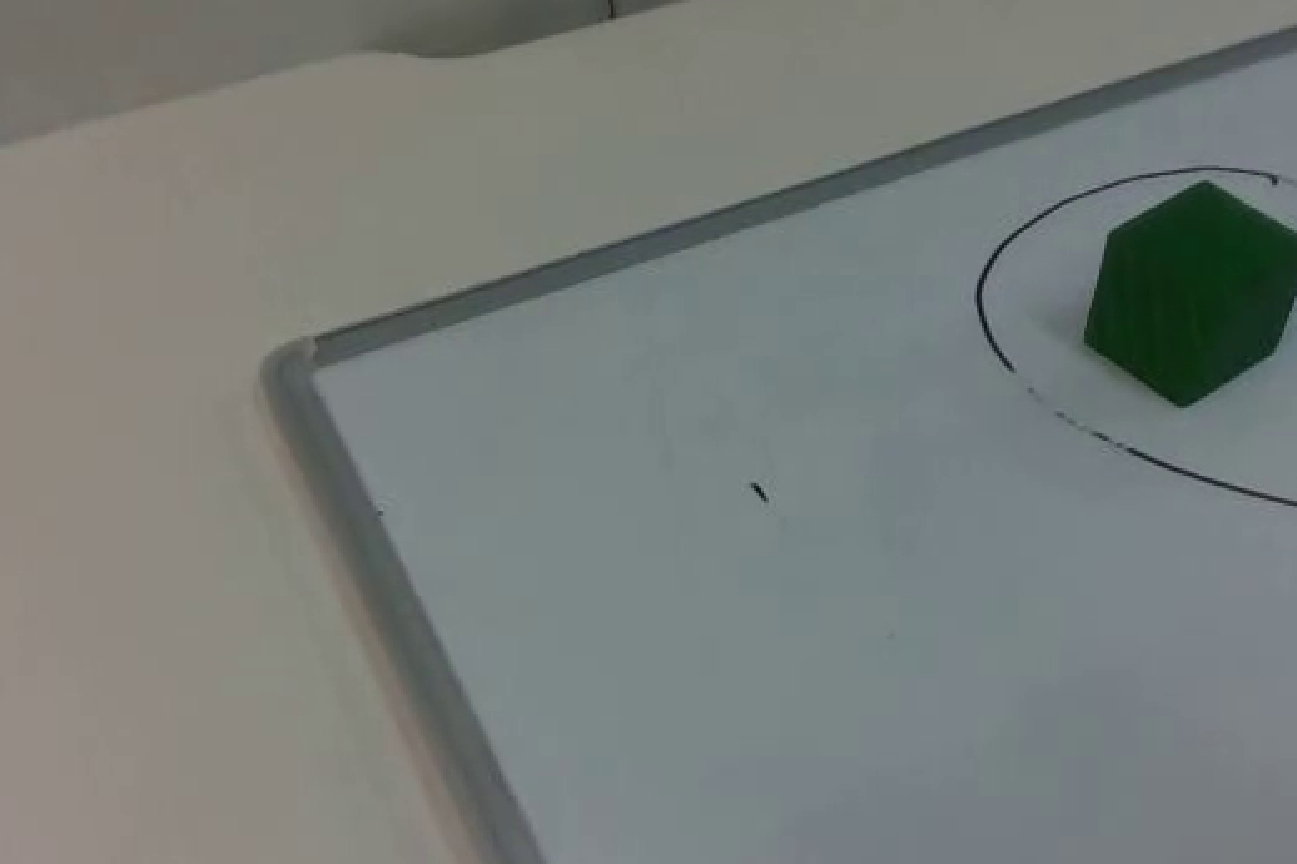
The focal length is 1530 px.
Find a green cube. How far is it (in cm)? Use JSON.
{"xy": [1198, 289], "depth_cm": 52.1}
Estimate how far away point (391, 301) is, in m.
0.600
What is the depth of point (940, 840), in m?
0.437
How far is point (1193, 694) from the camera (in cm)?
46.8
